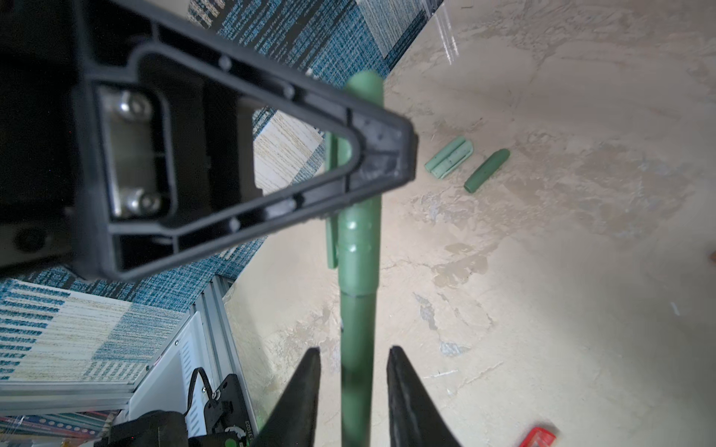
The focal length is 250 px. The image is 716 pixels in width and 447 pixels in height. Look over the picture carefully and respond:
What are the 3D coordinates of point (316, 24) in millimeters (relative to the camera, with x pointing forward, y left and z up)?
(447, 66, 326)

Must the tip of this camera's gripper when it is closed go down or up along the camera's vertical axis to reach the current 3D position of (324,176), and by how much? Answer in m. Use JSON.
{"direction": "up", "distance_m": 0.061}

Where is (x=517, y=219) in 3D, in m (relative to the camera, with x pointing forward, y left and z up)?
(0.259, -0.168, 0.000)

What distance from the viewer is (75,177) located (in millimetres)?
61

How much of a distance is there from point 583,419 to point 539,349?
0.046 meters

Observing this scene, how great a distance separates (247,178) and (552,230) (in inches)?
10.64

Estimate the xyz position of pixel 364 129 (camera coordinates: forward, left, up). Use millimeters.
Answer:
(62, -3, 21)

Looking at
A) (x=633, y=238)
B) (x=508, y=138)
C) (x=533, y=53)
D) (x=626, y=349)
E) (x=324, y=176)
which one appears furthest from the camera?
(x=533, y=53)

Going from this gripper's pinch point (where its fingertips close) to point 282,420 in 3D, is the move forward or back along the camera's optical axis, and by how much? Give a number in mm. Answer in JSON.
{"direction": "back", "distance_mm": 32}

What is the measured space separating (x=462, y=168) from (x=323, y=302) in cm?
24.9

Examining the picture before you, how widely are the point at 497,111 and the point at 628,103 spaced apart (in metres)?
0.117

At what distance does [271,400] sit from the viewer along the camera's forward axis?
0.336 meters

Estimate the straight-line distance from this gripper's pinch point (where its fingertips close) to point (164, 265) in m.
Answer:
0.069

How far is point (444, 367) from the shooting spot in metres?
0.242

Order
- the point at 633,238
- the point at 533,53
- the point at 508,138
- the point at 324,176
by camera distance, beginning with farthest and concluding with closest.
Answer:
the point at 533,53, the point at 508,138, the point at 633,238, the point at 324,176

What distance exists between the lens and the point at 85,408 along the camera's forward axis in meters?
0.480

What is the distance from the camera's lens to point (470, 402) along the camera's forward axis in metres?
0.221

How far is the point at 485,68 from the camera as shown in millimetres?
364

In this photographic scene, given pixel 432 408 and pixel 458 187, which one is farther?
pixel 458 187

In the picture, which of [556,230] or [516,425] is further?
[556,230]

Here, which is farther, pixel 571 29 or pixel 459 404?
pixel 571 29

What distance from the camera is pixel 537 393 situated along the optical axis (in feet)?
0.654

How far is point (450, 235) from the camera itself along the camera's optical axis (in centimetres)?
29.2

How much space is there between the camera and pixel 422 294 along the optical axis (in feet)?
0.926

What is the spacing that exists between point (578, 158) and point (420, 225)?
0.551 feet

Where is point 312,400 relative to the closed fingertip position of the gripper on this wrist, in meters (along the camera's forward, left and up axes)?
(-0.022, 0.011, 0.002)

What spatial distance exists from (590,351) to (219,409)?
43.8cm
